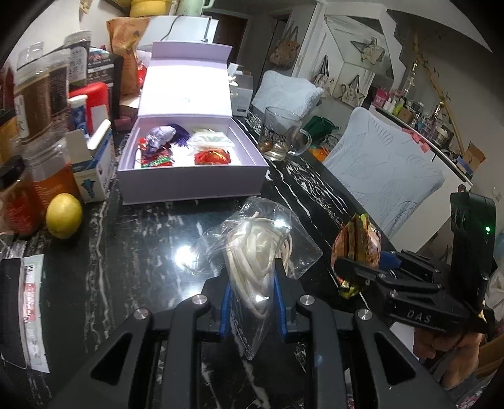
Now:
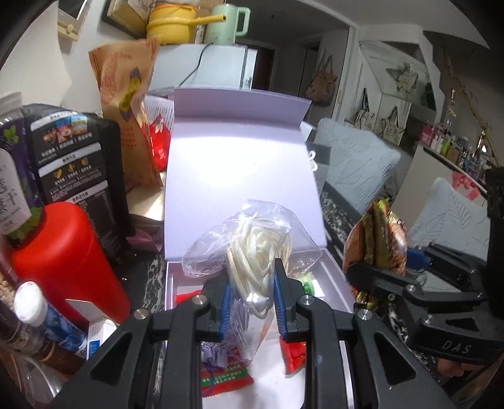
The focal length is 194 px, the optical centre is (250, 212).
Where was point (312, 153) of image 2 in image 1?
[234, 77]
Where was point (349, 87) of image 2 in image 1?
[309, 54]
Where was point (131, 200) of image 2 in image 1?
[122, 99]
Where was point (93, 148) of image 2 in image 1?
[110, 66]
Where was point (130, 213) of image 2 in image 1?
[120, 105]
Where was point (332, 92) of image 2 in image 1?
[294, 58]
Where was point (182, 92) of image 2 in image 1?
[157, 44]
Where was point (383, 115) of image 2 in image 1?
[344, 81]
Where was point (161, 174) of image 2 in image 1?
[140, 89]
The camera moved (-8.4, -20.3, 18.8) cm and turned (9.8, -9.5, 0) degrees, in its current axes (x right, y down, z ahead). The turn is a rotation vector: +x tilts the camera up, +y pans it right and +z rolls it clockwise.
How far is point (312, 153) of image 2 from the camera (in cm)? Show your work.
In image 1: (234, 77)
Lens distortion: too large to triangulate
Depth by eye ≈ 34.5 cm
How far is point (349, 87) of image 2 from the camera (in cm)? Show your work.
In image 1: (309, 54)
Lens distortion: too large to triangulate
Depth by eye ≈ 142.2 cm
